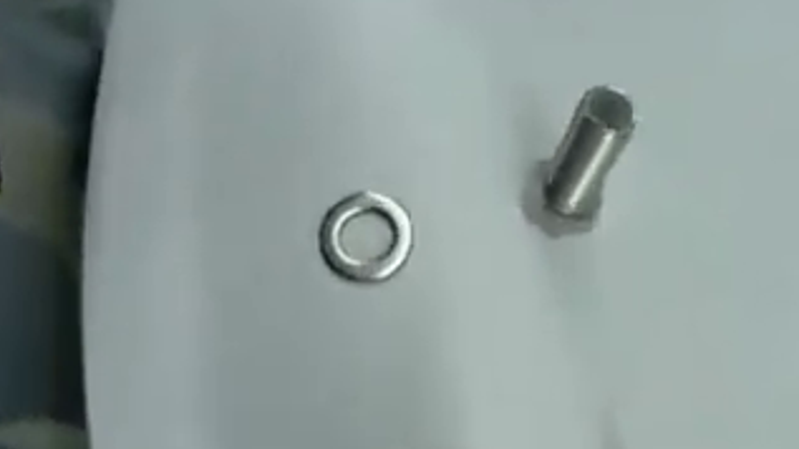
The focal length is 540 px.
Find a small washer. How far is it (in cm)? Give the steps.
Location: (374, 271)
Edge pixels: (321, 237), (412, 237)
Apparent size = 412 - 321 = 91 px
Real size ≈ 3.6 cm
Distance from the camera = focal length · real size / apparent size = 540 · 3.6 / 91 = 21.4 cm
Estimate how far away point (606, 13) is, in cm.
23.8
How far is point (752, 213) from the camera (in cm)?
20.5
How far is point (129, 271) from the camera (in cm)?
21.3
